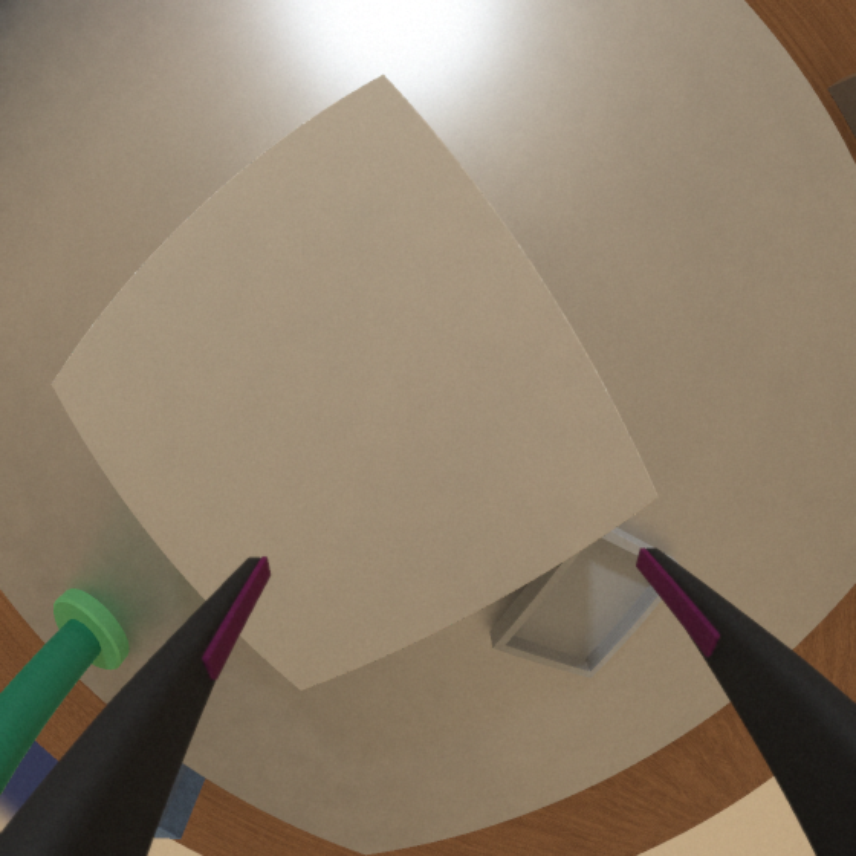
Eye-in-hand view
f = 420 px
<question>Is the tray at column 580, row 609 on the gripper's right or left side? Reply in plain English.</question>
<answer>Right, that's it.</answer>
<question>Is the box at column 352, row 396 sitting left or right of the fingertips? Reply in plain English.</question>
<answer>That's left.</answer>
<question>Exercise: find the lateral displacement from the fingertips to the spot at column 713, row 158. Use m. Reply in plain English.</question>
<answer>Maybe 0.187 m to the right.</answer>
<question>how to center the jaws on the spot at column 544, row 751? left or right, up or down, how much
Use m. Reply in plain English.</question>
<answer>Just 0.113 m to the right and 0.338 m down.</answer>
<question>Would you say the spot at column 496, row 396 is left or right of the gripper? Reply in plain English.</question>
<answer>I'd say right.</answer>
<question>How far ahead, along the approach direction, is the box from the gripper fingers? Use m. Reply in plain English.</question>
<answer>Looks like 0.044 m.</answer>
